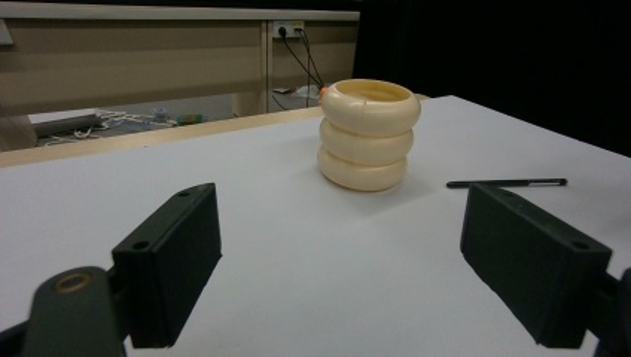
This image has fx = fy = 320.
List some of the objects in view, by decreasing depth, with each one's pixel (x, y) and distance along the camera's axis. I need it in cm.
white power outlet: [292, 29], 156.1 cm
black pen: [520, 182], 37.5 cm
cream ribbed cup: [366, 125], 29.8 cm

